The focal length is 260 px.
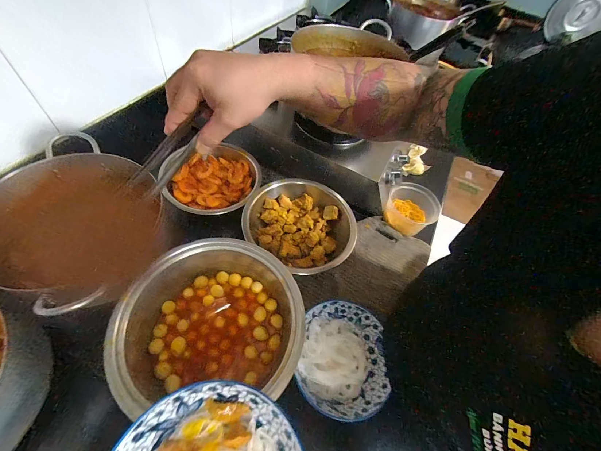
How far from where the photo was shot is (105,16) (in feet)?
2.046

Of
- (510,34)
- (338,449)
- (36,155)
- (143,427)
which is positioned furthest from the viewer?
(510,34)

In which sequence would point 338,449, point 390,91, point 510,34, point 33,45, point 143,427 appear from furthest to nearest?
point 510,34
point 33,45
point 338,449
point 390,91
point 143,427

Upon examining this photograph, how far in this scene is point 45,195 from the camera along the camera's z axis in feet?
1.638

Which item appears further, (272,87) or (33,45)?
(33,45)

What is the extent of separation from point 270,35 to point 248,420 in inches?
43.86

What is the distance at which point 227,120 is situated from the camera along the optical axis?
0.889ft

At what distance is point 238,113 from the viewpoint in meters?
0.272

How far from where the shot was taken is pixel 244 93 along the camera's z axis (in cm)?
26.5

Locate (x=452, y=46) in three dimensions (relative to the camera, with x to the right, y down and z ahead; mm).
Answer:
(751, -886, 1300)

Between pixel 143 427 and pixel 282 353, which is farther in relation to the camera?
pixel 282 353

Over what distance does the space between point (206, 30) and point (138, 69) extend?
0.514 meters

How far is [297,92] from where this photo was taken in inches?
10.99

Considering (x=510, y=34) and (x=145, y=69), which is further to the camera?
(x=510, y=34)

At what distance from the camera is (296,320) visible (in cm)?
42.4

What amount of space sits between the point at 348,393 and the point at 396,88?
45.5 cm

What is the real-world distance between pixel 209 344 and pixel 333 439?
26.8cm

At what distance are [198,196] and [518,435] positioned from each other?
0.619m

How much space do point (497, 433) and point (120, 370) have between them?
0.407m

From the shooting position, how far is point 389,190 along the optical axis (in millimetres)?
655

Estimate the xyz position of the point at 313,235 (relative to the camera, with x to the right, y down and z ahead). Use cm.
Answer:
(3.0, 2.2, 59.7)

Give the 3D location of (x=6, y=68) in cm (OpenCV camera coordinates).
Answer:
(-73.1, -39.1, 65.3)

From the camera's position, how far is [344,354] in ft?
1.520
